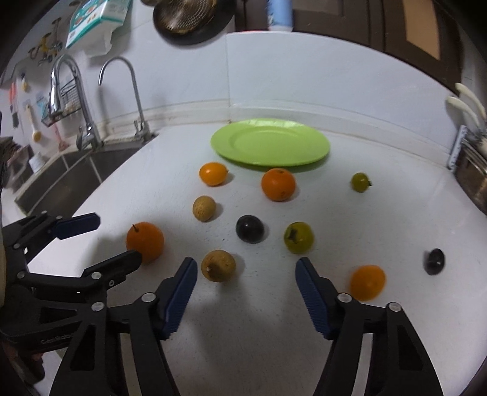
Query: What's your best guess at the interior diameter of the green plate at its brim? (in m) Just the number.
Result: 0.194
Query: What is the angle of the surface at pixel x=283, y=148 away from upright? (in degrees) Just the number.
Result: 89
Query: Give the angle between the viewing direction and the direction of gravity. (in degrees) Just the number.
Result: 49
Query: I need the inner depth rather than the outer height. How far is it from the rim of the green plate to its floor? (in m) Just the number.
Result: 0.015
